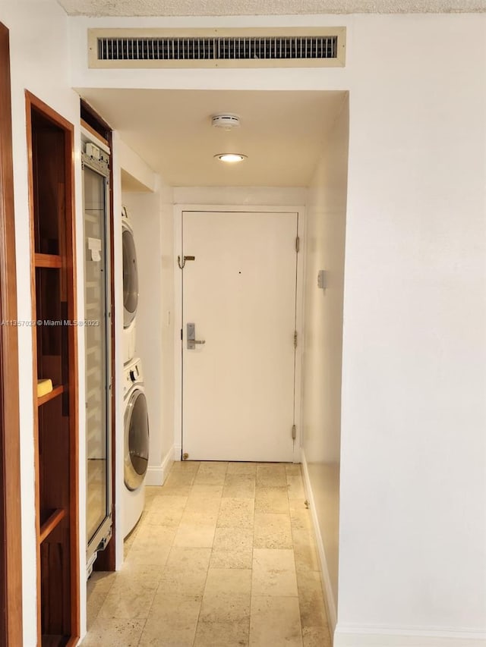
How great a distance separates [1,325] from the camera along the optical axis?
1.48m

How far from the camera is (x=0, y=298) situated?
1479mm

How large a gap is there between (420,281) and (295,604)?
159cm

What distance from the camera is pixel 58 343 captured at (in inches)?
79.3

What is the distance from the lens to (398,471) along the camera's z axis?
203 cm

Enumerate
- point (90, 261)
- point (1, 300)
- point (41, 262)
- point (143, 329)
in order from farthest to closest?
point (143, 329) > point (90, 261) > point (41, 262) > point (1, 300)

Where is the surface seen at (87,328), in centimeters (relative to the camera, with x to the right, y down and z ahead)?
(-69, 2, 234)

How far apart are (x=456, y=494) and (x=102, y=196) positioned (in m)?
1.99

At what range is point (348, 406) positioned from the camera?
2.02 metres

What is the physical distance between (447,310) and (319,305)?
3.28 feet

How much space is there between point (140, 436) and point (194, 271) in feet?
5.02

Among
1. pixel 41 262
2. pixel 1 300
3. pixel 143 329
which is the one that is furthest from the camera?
pixel 143 329

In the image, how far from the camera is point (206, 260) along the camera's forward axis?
13.7ft

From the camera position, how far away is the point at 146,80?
6.43ft

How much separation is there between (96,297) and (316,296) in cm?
132

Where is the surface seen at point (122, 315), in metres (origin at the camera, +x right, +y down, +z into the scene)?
(-0.62, -0.04, 2.71)

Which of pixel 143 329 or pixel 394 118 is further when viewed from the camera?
pixel 143 329

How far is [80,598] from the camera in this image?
213 centimetres

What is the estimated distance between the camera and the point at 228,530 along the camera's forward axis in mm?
3137

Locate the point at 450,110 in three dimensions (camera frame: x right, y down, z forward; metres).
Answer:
(0.76, -0.78, 1.93)

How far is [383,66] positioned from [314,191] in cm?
154

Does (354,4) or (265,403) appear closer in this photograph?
(354,4)

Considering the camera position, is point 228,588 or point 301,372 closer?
point 228,588
